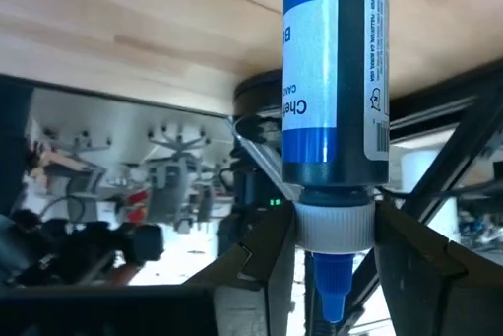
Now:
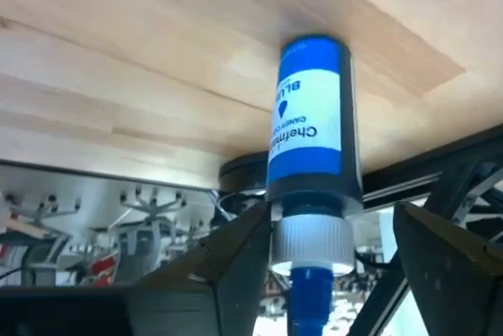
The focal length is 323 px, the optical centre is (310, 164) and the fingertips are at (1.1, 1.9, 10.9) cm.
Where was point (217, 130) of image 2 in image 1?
[228, 41]
